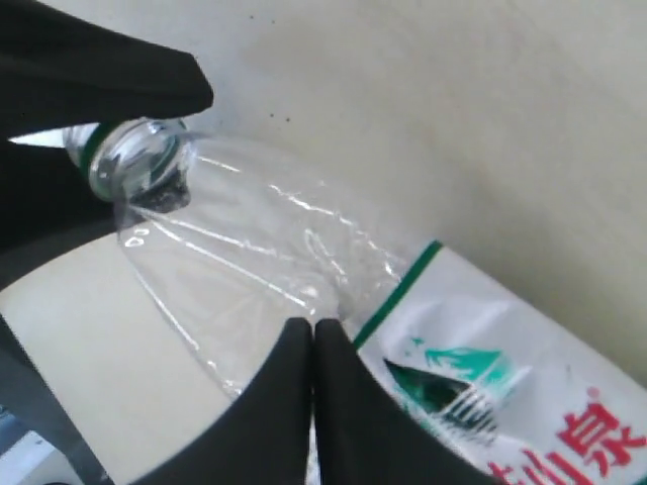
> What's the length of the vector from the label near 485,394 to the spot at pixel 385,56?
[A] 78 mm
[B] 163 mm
A
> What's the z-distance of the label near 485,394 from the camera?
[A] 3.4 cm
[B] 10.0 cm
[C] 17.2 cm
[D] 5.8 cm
B
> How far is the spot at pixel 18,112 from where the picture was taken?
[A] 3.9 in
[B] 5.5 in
A
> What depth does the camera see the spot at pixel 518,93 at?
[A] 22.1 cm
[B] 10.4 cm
B
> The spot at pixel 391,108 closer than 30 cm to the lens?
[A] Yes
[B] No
A
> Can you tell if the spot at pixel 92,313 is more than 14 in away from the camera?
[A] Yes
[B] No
B
